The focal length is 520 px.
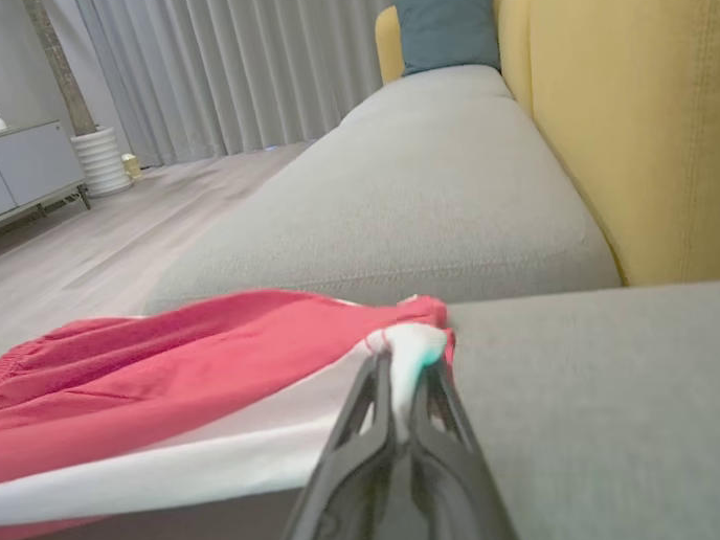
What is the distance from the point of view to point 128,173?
3.517m

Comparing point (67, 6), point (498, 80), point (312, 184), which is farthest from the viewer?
point (67, 6)

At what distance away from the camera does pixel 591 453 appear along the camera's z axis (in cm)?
19.9

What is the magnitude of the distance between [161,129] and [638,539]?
13.745 feet

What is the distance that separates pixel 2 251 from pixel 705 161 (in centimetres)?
290.6

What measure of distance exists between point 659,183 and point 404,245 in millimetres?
251

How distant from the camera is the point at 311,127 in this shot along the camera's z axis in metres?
3.750

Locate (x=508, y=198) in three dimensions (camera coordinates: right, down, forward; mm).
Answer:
(176, -85, 613)

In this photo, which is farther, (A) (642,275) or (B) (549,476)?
(A) (642,275)

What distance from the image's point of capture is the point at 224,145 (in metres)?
3.891

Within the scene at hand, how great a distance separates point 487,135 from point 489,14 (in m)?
1.835

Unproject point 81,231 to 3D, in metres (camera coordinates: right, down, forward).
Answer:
(-1.336, -0.177, 2.598)

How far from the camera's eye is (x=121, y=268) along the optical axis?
1.909 metres

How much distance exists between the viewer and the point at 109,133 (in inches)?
130.75

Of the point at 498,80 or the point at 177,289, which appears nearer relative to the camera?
the point at 177,289

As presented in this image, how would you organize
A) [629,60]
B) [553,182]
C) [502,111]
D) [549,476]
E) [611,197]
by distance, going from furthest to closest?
1. [502,111]
2. [553,182]
3. [611,197]
4. [629,60]
5. [549,476]

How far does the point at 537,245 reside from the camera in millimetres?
522

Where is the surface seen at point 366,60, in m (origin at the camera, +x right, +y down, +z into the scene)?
(0.050, -1.356, 3.522)

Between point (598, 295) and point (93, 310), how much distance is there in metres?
1.569

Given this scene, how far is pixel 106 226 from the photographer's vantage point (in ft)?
8.442

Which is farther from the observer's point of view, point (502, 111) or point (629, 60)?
point (502, 111)

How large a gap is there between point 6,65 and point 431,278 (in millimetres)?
3477

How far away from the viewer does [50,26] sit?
315.4 cm
